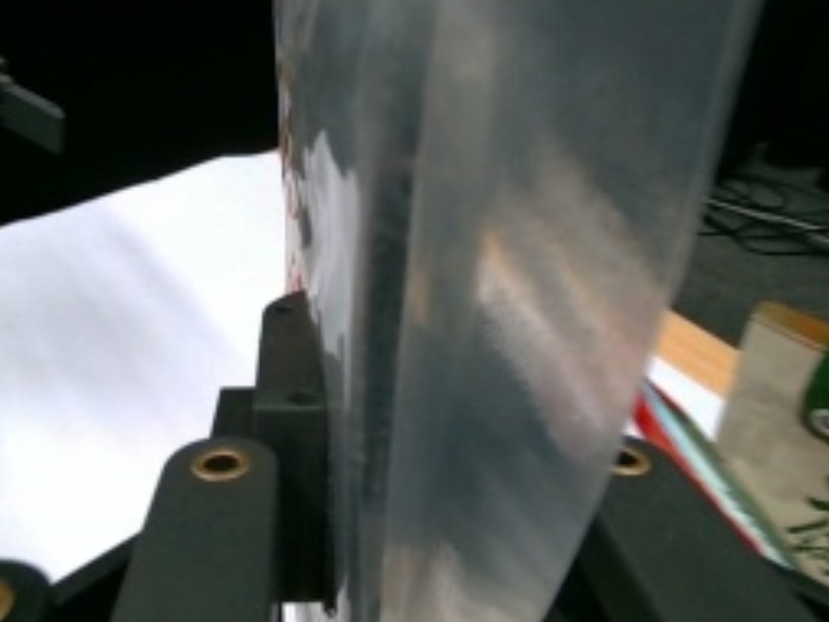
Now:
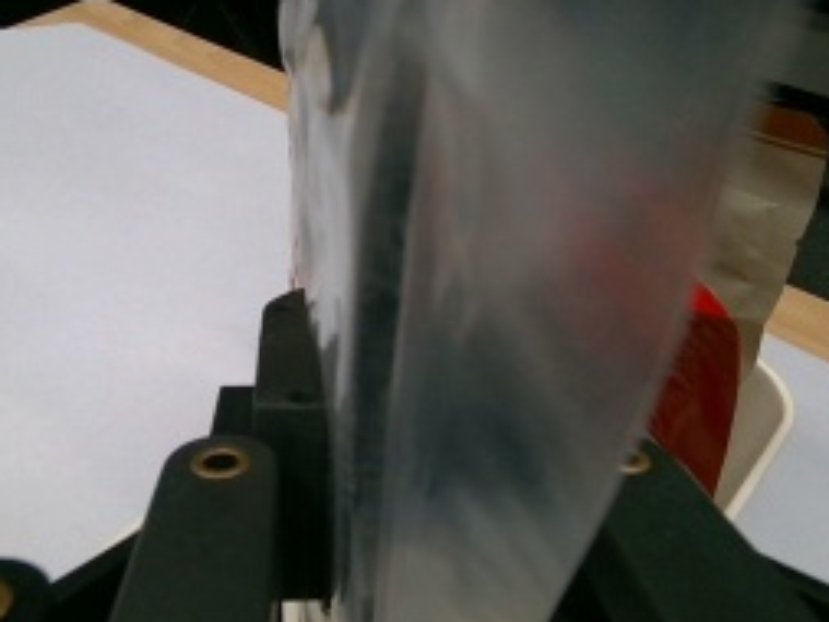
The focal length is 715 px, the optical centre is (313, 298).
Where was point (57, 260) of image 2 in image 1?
hidden
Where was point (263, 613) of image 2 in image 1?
on the gripper
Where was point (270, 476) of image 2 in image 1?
on the gripper
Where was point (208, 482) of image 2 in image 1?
on the gripper
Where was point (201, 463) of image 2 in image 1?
on the gripper
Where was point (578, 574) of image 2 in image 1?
on the gripper
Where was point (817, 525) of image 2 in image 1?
out of view
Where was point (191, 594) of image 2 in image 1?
on the gripper
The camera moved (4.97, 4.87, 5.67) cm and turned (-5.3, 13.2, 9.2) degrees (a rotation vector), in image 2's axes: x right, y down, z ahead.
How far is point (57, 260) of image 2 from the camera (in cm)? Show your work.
Same point in image 1: hidden, so can't triangulate
Estimated depth ≈ 42.6 cm
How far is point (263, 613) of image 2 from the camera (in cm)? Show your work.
Same point in image 1: it moves with the camera, so can't triangulate
Estimated depth ≈ 5.5 cm
